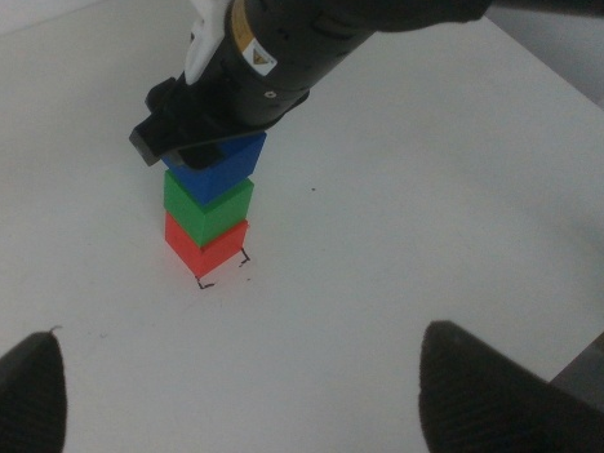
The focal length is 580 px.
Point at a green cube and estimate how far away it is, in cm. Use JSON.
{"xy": [205, 221], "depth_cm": 43.3}
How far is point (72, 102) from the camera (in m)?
0.603
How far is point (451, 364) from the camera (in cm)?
10.3
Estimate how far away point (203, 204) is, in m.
0.418
